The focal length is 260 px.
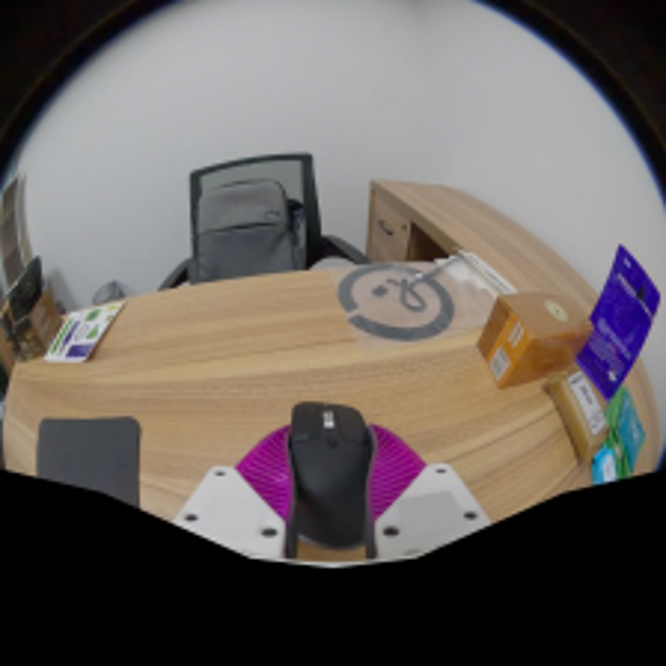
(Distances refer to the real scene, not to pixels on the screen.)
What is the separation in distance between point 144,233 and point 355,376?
1.655 m

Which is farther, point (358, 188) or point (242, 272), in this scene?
point (358, 188)

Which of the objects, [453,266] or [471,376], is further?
[453,266]

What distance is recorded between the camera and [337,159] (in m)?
1.167

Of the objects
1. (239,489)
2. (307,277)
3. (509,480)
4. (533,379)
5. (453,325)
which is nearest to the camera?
(239,489)

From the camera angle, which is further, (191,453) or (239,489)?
(191,453)

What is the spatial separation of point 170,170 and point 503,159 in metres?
1.620

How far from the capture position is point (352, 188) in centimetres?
129.6

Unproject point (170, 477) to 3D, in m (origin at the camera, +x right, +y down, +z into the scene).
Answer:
(-0.139, 0.124, 0.162)

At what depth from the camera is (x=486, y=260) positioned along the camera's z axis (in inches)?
17.66

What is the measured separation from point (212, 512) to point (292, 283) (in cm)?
32.9

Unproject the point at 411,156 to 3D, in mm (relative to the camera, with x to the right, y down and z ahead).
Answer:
(444, -997, 1177)

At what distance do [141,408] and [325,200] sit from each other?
1.393 meters

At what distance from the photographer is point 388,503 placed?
0.078 meters

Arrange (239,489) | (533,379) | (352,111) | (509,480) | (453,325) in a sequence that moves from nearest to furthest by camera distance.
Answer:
(239,489), (509,480), (533,379), (453,325), (352,111)

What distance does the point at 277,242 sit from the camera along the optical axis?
2.264ft

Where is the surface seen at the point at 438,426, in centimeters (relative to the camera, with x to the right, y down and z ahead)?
(9.3, 8.4, 20.7)

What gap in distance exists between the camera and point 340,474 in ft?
0.365

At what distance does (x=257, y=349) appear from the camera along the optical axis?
0.274m

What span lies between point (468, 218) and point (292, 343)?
0.687m

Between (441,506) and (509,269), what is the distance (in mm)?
522

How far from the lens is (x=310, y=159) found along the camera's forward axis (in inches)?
28.52

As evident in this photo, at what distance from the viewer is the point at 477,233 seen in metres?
0.566
